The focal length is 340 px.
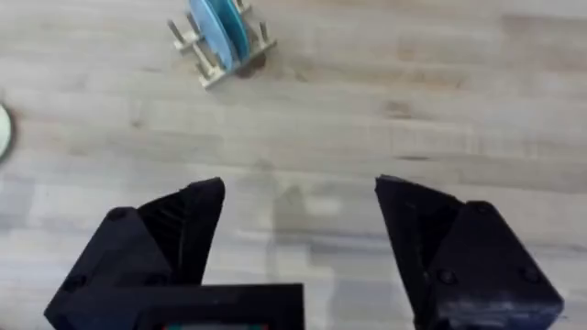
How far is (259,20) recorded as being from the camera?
20.14 inches

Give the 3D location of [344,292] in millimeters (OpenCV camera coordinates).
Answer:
(65, 184, 464)

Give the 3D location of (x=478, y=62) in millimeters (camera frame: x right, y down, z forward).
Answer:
(274, -148, 508)

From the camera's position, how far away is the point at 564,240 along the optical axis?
47.7 centimetres

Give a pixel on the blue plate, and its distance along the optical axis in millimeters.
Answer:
(213, 22), 397 millimeters

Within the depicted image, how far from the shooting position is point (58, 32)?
1.654ft

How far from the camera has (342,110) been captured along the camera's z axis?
1.622 ft

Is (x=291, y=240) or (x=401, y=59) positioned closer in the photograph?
(x=291, y=240)

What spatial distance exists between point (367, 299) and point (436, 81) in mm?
333

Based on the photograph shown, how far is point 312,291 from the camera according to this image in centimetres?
46.4

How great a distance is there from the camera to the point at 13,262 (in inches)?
18.21

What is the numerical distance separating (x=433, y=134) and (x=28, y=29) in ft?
2.046

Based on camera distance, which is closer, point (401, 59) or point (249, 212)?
point (249, 212)

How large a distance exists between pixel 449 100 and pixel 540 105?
0.449ft

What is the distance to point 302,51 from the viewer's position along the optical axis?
506 millimetres

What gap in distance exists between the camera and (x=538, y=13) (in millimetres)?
520

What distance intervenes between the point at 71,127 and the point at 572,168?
0.731 metres

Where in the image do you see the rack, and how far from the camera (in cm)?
(206, 62), 49.1 cm
